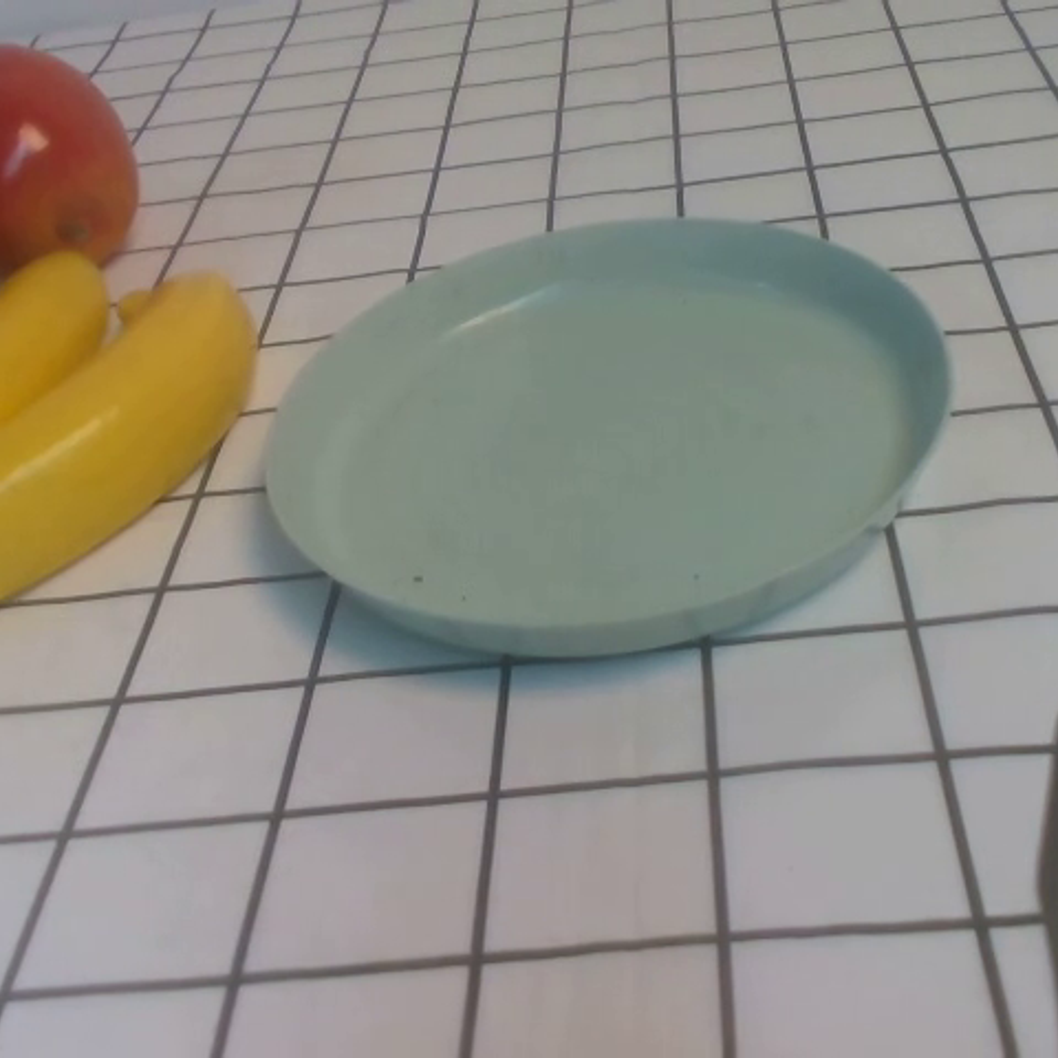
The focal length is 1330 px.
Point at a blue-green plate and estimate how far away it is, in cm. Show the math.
Location: (609, 430)
Opposite edges: (268, 488), (951, 391)
Span in the image = sqrt((951 - 268)^2 + (488 - 391)^2) = 690 px
Real span ≈ 19.2 cm
Distance = focal length * real span / span in the image = 1330 * 19.2 / 690 = 37.0 cm
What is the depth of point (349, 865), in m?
0.297
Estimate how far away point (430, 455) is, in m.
0.400
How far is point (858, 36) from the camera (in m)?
0.607
